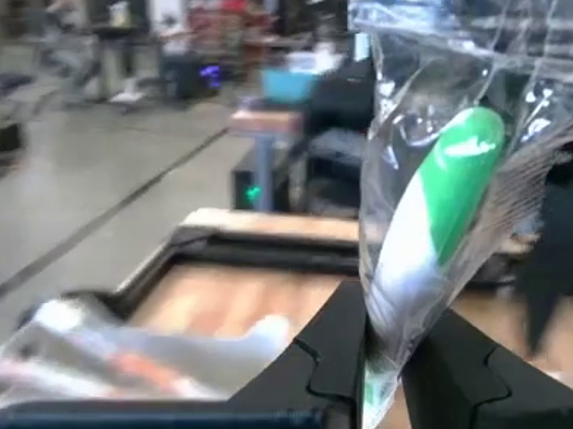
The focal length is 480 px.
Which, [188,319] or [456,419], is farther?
[188,319]

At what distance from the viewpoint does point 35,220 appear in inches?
118.68

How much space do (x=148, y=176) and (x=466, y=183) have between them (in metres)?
3.851

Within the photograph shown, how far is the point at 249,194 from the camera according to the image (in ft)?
7.073

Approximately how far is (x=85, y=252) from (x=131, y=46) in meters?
3.512

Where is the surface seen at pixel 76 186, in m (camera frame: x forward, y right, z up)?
(3.541, -1.470, 0.194)

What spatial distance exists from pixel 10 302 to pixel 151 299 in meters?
1.937

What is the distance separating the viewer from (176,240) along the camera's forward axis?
0.654 metres

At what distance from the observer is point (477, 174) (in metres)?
0.079

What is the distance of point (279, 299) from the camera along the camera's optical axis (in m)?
0.553

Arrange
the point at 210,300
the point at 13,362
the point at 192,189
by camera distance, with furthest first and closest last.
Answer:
the point at 192,189, the point at 210,300, the point at 13,362

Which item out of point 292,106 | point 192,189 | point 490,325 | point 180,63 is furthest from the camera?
point 180,63

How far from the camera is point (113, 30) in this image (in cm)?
535.7

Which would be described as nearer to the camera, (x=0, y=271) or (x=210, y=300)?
(x=210, y=300)

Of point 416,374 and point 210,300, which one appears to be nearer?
point 416,374

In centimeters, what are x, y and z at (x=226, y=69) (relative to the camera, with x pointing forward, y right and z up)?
(550.2, -65.7, 163.1)

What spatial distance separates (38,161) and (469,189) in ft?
14.722

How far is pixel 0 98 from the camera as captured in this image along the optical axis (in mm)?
4822

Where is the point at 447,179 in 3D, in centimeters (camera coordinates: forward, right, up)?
(8.0, 2.8, 0.6)

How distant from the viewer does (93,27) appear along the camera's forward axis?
5.317 metres

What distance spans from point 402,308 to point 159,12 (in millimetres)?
5810

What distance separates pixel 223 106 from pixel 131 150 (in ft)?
5.281

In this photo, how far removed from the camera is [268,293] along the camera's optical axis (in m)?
0.567
